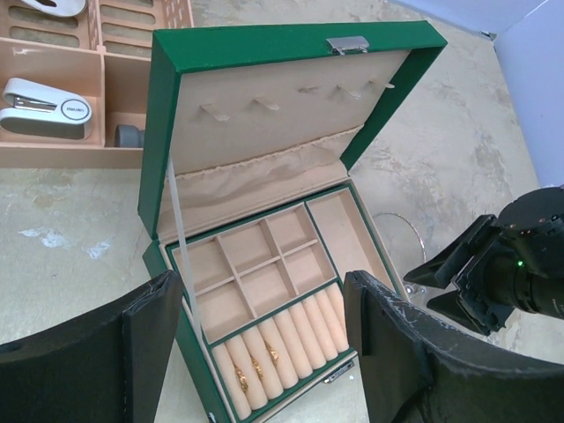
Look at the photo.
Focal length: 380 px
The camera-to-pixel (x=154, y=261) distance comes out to 325 millimeters.
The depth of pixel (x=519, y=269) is 353 millimeters.
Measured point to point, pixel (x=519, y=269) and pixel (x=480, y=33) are 708 millimeters apart.
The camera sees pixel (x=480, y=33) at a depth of 844 millimeters.
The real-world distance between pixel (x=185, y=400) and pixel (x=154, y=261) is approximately 127 millimeters.
